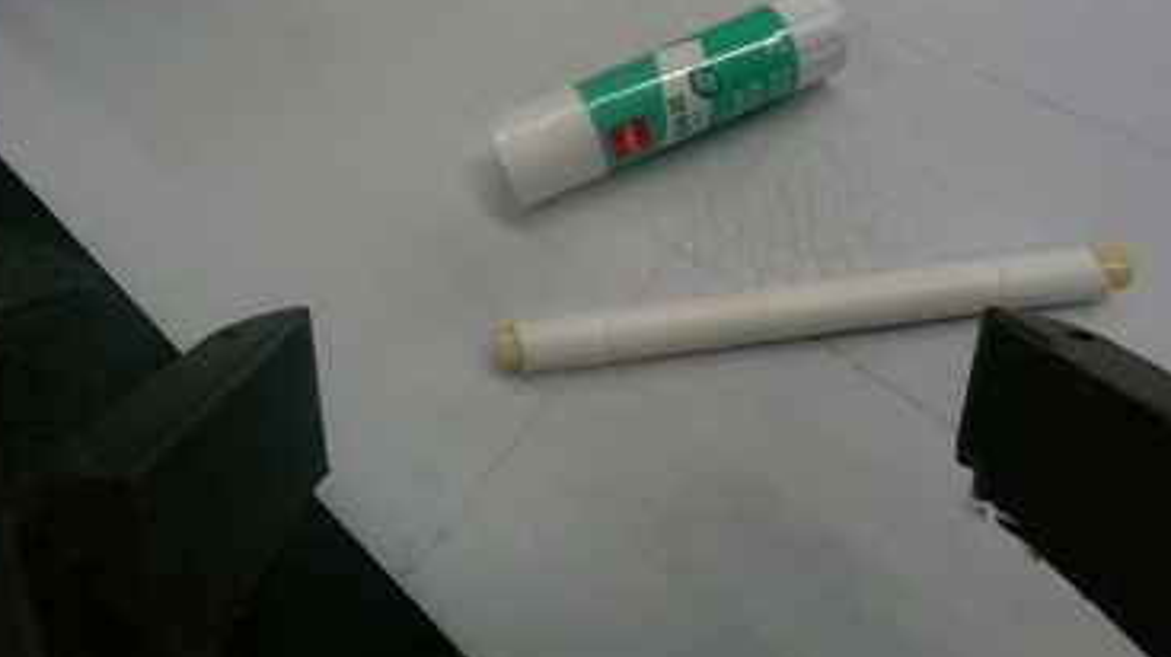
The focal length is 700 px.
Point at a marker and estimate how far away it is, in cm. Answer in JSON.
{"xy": [812, 307], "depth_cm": 16.5}
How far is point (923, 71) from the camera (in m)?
0.197
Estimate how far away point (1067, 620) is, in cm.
14.0
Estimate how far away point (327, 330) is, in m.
0.197
